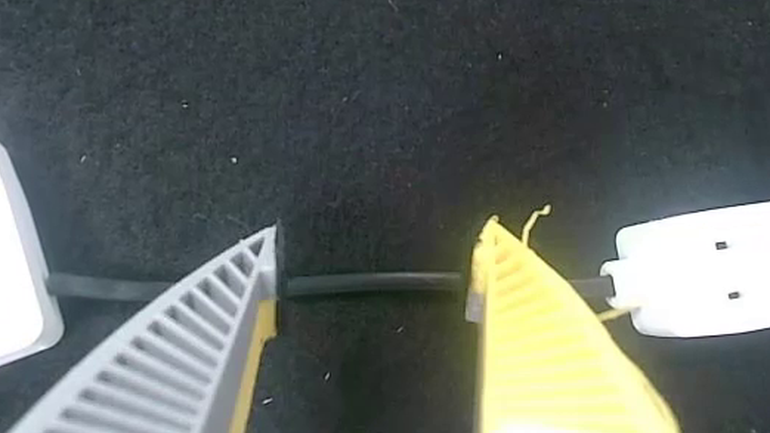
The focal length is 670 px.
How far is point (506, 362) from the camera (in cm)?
9.6
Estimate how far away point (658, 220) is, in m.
0.171
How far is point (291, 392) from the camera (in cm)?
16.0
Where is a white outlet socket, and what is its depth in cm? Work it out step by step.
Location: (729, 277)
Opposite edges: (709, 210), (728, 335)
Size in pixels = sqrt((728 - 709)^2 + (335 - 210)^2) = 126 px
Physical size ≈ 3.0 cm
Depth = focal length * physical size / size in pixels = 670 * 3.0 / 126 = 16.0 cm
